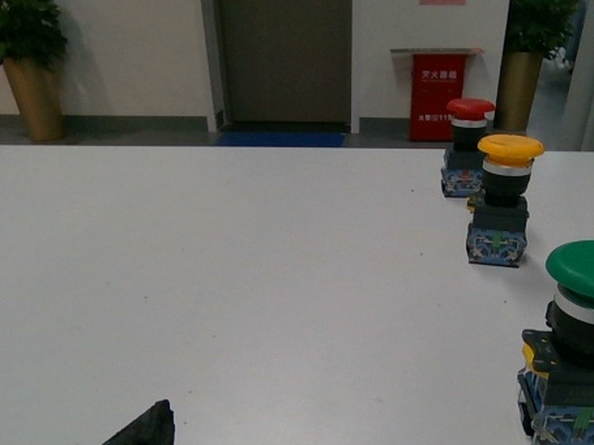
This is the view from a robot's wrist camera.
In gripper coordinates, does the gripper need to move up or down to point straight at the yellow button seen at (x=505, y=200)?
down

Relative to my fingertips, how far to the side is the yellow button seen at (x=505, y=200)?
0.092 metres right

